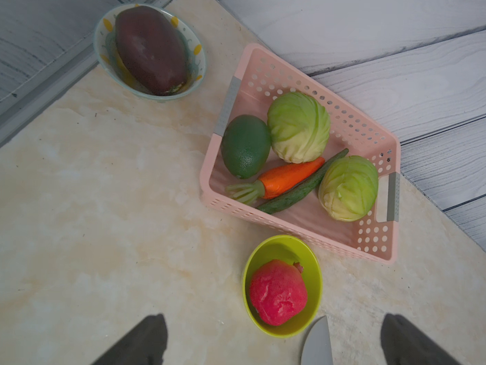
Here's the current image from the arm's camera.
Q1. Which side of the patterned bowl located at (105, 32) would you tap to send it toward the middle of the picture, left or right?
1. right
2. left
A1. 2. left

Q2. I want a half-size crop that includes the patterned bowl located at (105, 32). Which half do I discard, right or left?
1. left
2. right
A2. 2. right

